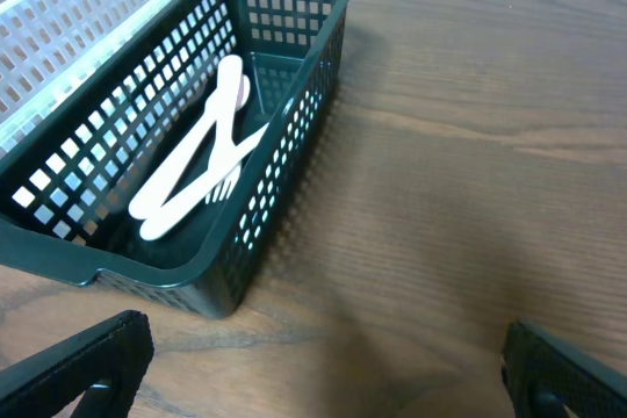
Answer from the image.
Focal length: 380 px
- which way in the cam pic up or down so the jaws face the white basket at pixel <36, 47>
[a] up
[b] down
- [a]
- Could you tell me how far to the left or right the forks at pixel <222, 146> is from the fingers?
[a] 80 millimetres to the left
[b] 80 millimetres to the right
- [a]
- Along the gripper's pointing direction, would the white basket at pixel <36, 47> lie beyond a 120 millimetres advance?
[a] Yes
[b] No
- [a]
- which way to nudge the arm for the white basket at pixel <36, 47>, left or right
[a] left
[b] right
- [a]
